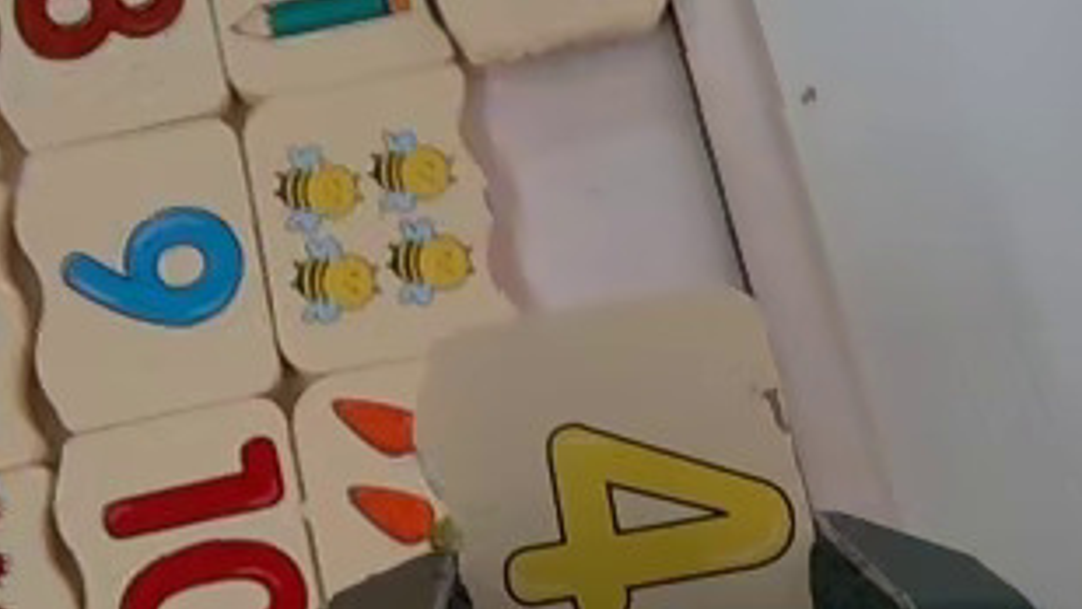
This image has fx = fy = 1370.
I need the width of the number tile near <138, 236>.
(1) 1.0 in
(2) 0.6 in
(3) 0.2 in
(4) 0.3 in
(1) 1.0 in
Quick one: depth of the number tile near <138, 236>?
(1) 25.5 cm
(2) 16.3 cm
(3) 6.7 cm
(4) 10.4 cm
(2) 16.3 cm
